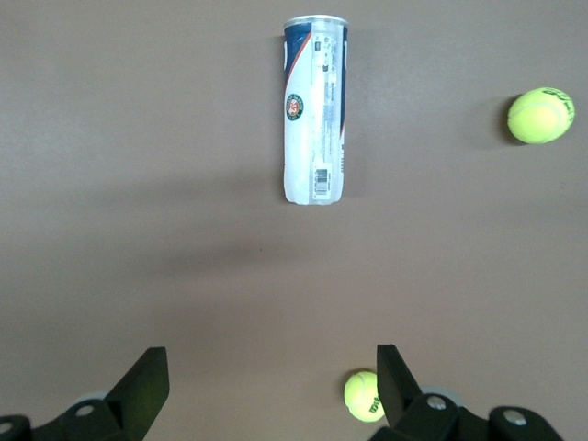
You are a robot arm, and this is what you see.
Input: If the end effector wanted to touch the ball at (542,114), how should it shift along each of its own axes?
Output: Go 30.1cm to the right, 15.6cm up and 26.5cm forward.
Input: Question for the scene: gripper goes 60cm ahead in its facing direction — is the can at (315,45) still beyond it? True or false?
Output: False
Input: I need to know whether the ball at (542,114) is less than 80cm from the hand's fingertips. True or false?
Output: True
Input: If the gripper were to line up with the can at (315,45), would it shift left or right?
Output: It's right for the can at (315,45).
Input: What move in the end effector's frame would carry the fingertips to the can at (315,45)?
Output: In the gripper's own frame, the offset from the fingertips to the can at (315,45) is 3.4cm to the right, 22.3cm up and 24.3cm forward.
